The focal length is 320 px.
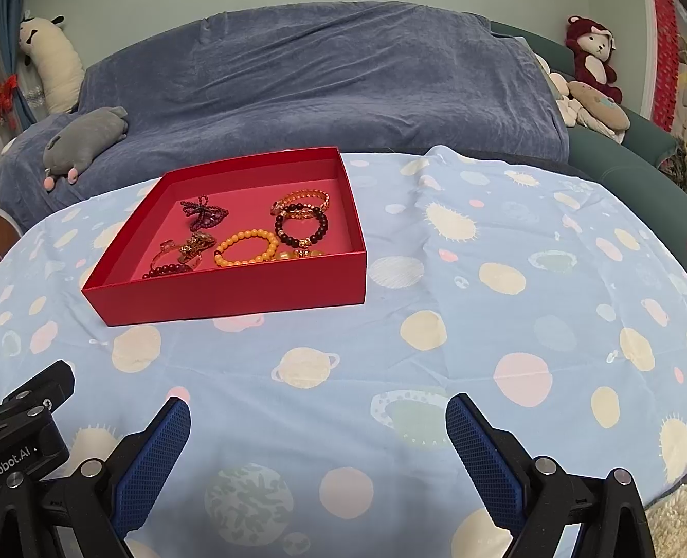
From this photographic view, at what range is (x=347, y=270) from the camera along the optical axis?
220 millimetres

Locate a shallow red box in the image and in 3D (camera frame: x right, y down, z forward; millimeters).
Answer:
[235, 295], at (-79, 12, 225)

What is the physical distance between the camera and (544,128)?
943 millimetres

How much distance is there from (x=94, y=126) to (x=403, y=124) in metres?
1.145

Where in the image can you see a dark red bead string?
(204, 212)

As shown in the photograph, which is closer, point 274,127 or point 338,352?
point 338,352

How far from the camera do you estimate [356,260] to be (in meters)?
0.215

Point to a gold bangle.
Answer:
(302, 200)

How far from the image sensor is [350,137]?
88.3cm

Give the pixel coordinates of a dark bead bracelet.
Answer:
(302,227)

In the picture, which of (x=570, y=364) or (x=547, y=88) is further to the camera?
(x=547, y=88)

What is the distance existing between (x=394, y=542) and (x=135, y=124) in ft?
5.242

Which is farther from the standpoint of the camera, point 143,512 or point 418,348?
point 418,348

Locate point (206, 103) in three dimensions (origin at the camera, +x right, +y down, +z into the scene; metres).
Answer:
(-0.533, -0.733, 1.074)

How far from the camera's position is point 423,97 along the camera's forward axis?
1032 millimetres

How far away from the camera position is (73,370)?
195mm

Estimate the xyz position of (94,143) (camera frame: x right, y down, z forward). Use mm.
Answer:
(-921, -556, 859)

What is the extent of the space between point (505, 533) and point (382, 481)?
0.080 metres

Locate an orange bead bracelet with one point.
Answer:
[246, 248]

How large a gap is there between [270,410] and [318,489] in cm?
5.8

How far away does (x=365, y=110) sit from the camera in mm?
925

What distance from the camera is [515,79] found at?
101.2 centimetres
